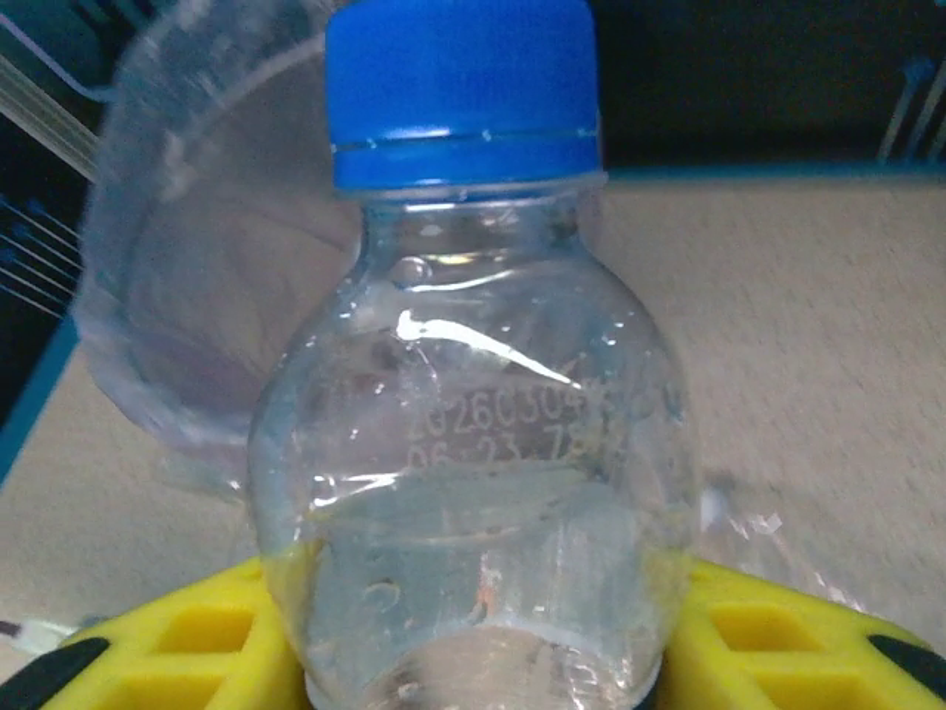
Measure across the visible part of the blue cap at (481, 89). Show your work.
Real span: about 3.2 cm
Edge pixels: (327, 96), (596, 84)
Span in the image = sqrt((596 - 327)^2 + (96 - 84)^2) = 269 px
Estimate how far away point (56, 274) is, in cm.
77.1
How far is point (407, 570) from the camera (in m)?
0.06
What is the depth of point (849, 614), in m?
0.07
